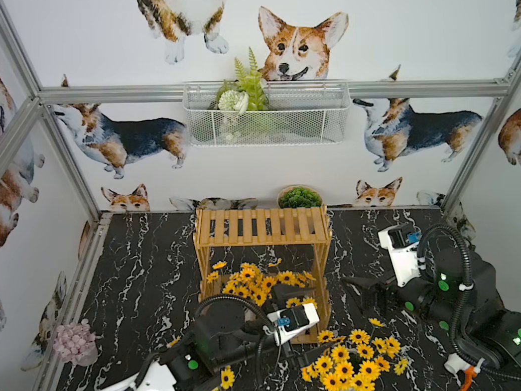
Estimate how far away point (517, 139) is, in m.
0.958
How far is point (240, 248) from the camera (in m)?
1.134
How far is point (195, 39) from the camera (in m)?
0.863
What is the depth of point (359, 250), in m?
1.146
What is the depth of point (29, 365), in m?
0.911
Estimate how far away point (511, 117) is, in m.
0.982
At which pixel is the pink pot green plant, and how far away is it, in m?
(294, 196), 1.112 m
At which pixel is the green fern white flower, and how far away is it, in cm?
(242, 94), 82.8 cm
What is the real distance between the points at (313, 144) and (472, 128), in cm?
49.3
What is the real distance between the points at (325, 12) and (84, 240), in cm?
96.1
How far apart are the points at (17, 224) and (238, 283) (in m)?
0.529
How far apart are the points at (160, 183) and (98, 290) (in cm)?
38.5
